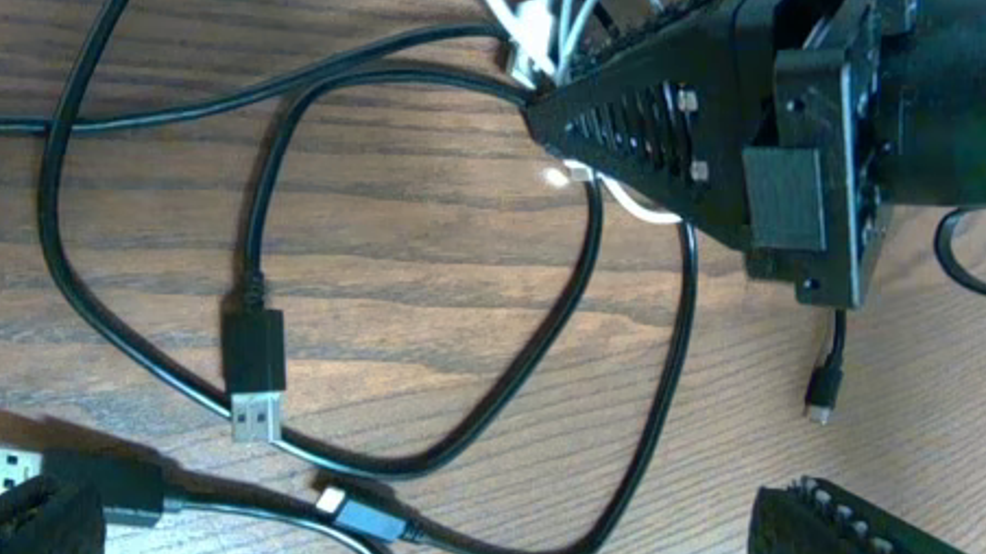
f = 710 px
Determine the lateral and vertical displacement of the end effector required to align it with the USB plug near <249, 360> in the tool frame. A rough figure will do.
left 5 centimeters, down 3 centimeters
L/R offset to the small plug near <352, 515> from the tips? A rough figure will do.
left 2 centimeters
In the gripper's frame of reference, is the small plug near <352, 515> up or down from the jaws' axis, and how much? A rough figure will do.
down 8 centimeters
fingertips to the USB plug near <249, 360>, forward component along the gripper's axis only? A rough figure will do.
8 centimeters
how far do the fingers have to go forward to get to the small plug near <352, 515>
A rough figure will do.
8 centimeters
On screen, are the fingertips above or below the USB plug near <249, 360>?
below
